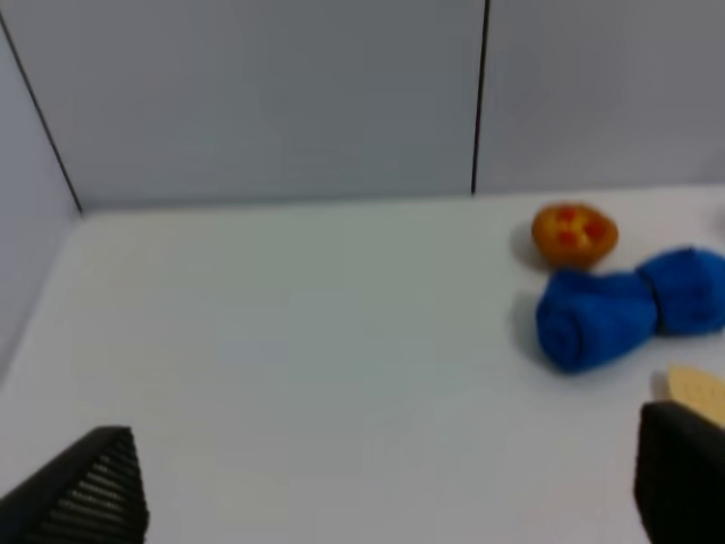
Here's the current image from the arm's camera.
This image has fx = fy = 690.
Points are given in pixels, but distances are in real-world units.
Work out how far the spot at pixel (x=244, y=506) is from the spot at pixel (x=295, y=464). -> ~1.7 inches
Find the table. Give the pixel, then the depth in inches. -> (x=282, y=341), 21.7 inches
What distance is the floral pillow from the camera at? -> Not in view
